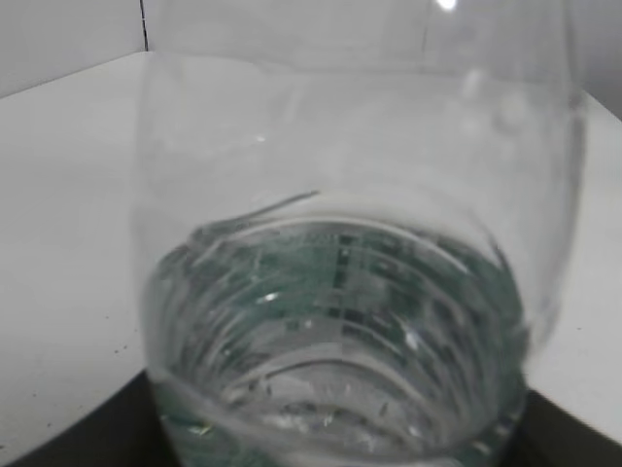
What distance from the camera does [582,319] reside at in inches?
8.83

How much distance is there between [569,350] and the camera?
20.7cm

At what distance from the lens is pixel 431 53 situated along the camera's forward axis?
1.782ft

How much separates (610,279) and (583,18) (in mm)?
429

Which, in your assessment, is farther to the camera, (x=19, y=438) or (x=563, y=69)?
(x=563, y=69)

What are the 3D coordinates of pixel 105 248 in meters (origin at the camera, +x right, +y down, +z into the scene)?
(-0.108, 0.016, 0.253)

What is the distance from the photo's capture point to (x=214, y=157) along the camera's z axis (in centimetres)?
36.8

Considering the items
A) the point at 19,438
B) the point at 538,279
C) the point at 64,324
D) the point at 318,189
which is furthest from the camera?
the point at 318,189

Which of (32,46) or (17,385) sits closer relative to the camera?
(17,385)

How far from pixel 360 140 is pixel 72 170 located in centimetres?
22.1

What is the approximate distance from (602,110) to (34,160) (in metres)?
0.55

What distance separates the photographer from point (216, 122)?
42.2cm

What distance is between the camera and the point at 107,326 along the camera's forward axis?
0.20m

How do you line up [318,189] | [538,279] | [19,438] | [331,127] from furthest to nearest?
[331,127] > [318,189] > [538,279] > [19,438]

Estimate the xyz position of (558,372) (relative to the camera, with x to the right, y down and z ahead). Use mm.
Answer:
(101, 63, 197)

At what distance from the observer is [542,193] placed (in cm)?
34.4

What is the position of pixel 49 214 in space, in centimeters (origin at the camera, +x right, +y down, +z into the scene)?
(-15.1, -0.2, 27.8)

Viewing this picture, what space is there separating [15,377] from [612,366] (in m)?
0.23

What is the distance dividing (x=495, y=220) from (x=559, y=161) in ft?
0.38

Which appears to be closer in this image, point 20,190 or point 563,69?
point 20,190

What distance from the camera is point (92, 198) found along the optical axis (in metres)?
0.30

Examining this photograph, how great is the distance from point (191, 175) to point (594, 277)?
257mm

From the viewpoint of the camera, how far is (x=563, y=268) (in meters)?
0.26
